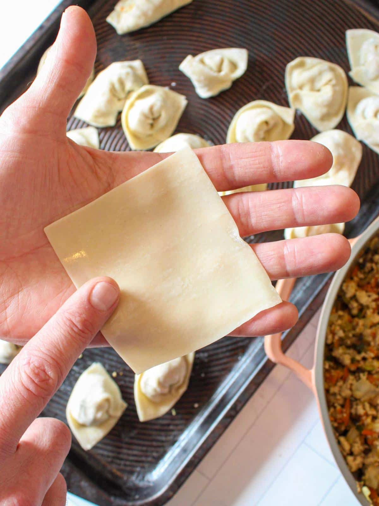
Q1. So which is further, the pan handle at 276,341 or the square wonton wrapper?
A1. the pan handle

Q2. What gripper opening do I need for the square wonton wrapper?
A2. 8.8 cm

